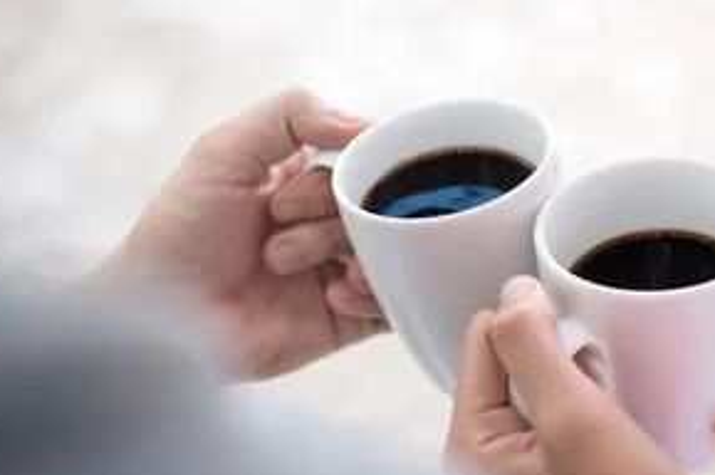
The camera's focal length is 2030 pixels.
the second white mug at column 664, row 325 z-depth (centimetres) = 65.6
